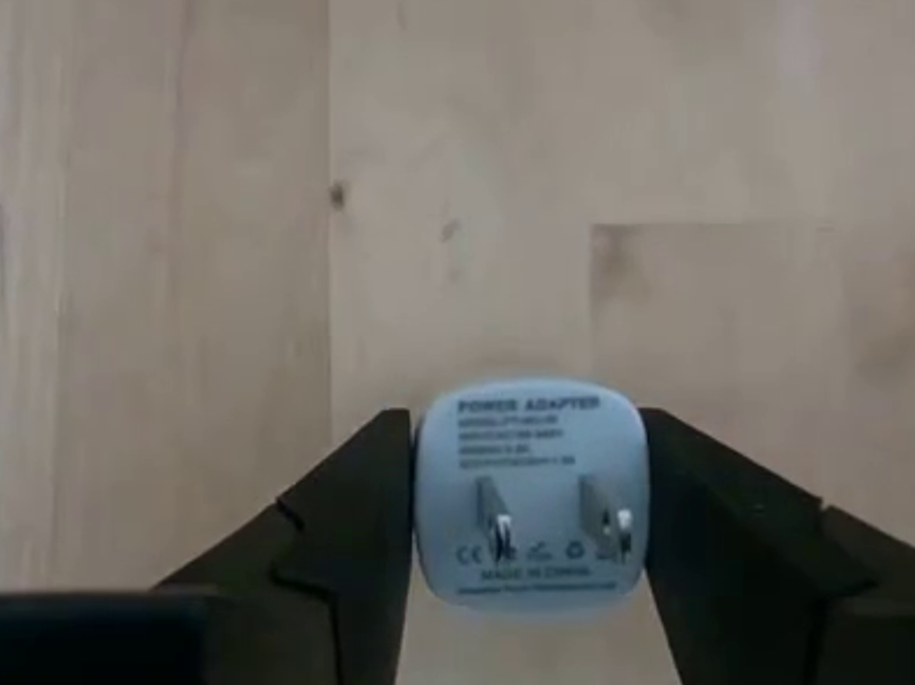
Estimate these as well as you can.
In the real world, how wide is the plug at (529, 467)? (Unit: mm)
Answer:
27 mm.
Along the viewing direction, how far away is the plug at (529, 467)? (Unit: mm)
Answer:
87 mm.
